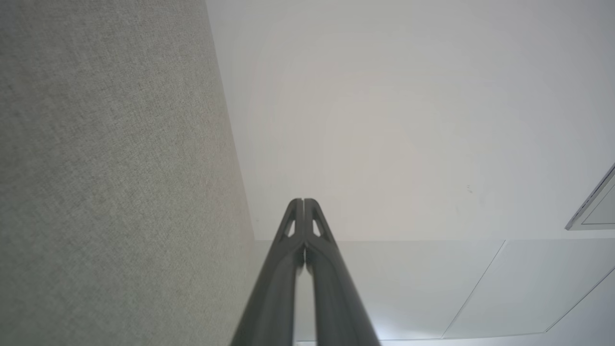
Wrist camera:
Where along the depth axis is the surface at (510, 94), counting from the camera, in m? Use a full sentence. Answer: The distance from the camera to the surface at (510, 94) is 0.490 metres.
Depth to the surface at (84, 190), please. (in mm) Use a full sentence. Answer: The surface at (84, 190) is at a depth of 132 millimetres.
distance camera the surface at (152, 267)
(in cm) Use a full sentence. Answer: The surface at (152, 267) appears at a camera distance of 18.6 centimetres.
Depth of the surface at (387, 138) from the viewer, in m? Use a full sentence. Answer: The estimated depth of the surface at (387, 138) from the camera is 0.552 metres.
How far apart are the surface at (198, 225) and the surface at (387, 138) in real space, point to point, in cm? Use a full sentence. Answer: The direct distance between the surface at (198, 225) and the surface at (387, 138) works out to 45.0 centimetres.
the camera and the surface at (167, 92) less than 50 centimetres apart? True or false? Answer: True.
